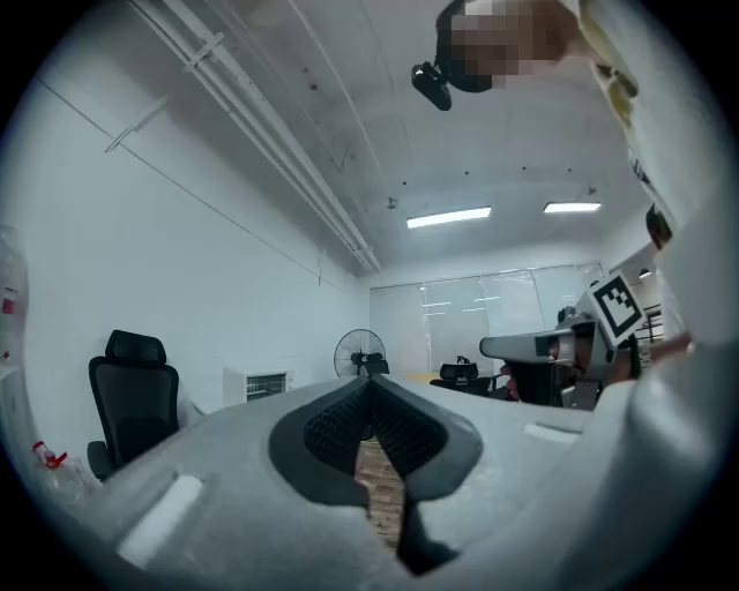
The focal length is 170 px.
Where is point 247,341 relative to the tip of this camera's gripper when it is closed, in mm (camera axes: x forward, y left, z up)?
(1158, 1017, -373)

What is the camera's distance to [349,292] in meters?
3.318

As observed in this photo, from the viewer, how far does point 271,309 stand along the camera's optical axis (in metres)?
1.577

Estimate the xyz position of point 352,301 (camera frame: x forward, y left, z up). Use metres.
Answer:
(3.424, 0.300, -0.224)

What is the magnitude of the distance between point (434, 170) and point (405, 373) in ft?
11.432

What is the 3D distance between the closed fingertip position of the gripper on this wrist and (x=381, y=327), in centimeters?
326.9

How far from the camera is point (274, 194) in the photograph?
66.97 inches

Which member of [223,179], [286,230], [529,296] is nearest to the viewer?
[223,179]

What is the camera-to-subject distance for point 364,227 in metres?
3.245

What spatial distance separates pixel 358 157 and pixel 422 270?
7.529ft

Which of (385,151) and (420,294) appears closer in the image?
(385,151)

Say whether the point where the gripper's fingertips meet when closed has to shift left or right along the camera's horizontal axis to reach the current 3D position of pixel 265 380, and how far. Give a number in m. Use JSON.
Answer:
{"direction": "left", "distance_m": 0.682}

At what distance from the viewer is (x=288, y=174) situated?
4.643 feet

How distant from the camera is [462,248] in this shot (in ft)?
10.437

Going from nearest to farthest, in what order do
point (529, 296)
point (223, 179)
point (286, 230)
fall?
1. point (223, 179)
2. point (286, 230)
3. point (529, 296)

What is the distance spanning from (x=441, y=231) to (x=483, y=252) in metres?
0.944

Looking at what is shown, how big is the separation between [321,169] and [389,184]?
1.162 metres

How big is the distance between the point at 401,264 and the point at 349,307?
53.96 inches

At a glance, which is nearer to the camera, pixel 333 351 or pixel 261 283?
pixel 261 283

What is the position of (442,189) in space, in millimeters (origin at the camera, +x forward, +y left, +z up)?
(2696, -1323, 1782)

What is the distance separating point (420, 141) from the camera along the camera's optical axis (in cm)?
197.4

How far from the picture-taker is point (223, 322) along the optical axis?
43.08 inches

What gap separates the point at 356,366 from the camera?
2164 mm

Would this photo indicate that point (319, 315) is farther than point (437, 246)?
No

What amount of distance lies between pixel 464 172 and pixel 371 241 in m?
2.197

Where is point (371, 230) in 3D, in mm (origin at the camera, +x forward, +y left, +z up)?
(3294, -65, 1177)

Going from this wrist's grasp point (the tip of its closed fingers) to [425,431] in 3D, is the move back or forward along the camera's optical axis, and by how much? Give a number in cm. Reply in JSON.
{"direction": "back", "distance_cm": 5.0}
